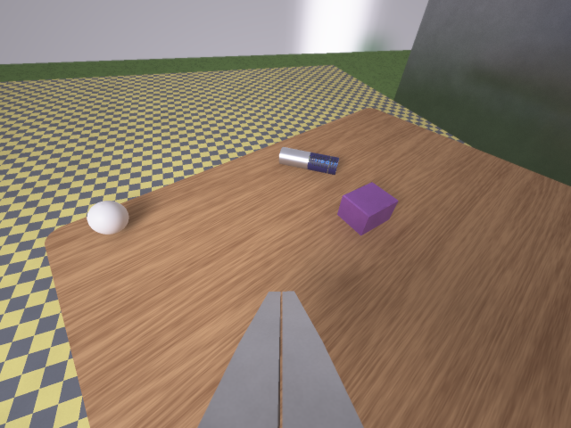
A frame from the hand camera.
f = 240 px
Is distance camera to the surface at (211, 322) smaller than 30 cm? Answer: yes
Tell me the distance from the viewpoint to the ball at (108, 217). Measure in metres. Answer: approx. 0.198 m
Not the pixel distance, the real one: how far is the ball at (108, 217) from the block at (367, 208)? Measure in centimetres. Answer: approx. 21.8 cm
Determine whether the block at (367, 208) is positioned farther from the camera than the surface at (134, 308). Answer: yes
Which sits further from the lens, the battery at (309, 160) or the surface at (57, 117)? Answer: the surface at (57, 117)
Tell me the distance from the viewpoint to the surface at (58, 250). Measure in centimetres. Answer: approx. 20.2 cm
